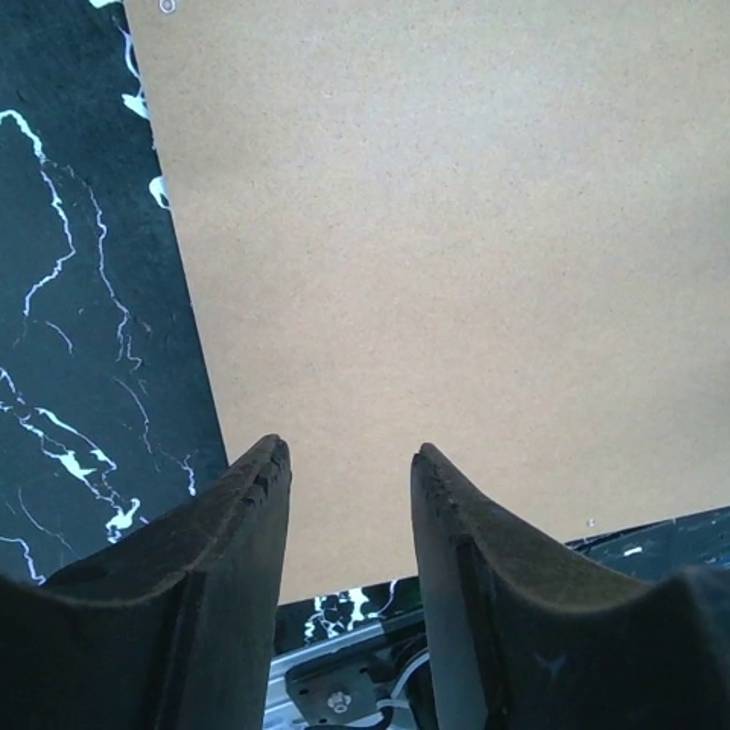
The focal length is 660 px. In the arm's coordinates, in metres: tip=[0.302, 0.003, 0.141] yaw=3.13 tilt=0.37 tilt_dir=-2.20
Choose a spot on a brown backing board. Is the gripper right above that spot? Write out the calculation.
Brown backing board: at (523, 198)
Where the gripper would land: (280, 249)
Error right in the image ≈ 0.095 m
Error up in the image ≈ 0.013 m
Image right, in the arm's axes = (cos(yaw), sin(yaw)) = (cos(3.13), sin(3.13)) = (-1.000, 0.012)
Image up, in the arm's axes = (-sin(yaw), cos(yaw)) = (-0.012, -1.000)
Move = error right · image right + error up · image up = 0.095 · (-1.000, 0.012) + 0.013 · (-0.012, -1.000) = (-0.095, -0.012) m
Goal = tip + move = (0.302, 0.003) + (-0.095, -0.012) = (0.207, -0.009) m
Distance to move = √((-0.095)² + (-0.012)²) = 0.096 m
Lined up (within 0.02 m)? 0.096 ≥ 0.02, so no
